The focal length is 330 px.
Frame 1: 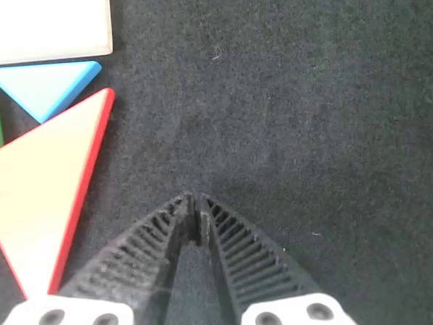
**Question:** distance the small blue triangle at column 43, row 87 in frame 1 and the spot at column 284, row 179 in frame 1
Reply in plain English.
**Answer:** Straight-line distance, the small blue triangle at column 43, row 87 in frame 1 to the spot at column 284, row 179 in frame 1: 10.6 cm.

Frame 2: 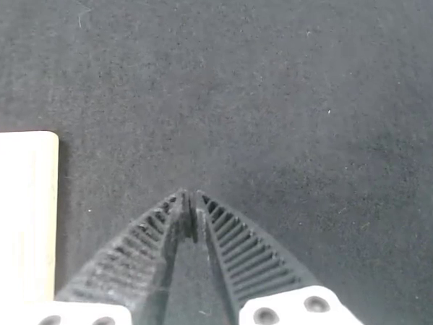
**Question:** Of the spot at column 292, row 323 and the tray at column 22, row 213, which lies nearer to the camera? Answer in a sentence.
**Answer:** Looking at the spot at column 292, row 323 and the tray at column 22, row 213, what sits nearer the lens is the spot at column 292, row 323.

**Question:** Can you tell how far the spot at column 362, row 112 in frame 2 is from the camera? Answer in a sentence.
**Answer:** The camera sees the spot at column 362, row 112 in frame 2 at a depth of 17.6 cm.

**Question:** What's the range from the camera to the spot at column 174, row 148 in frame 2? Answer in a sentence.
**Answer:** From where the picture was taken, the spot at column 174, row 148 in frame 2 is about 16.8 cm away.

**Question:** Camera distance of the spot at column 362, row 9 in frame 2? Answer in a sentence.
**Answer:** In camera coordinates, the spot at column 362, row 9 in frame 2 has a depth of 18.8 cm.

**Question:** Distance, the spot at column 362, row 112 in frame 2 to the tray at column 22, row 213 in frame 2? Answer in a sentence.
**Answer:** Going straight from the spot at column 362, row 112 in frame 2 to the tray at column 22, row 213 in frame 2 covers 17.8 cm.

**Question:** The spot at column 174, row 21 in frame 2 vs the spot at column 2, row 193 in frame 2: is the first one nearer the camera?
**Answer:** nope

